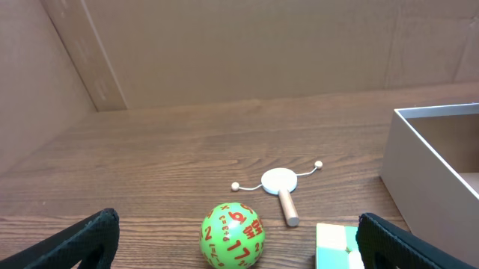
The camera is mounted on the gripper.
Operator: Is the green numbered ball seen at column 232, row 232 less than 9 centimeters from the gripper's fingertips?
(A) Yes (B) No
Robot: B
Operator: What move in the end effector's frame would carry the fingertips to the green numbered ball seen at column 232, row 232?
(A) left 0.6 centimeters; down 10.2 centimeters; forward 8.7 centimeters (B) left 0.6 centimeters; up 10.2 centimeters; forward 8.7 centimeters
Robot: A
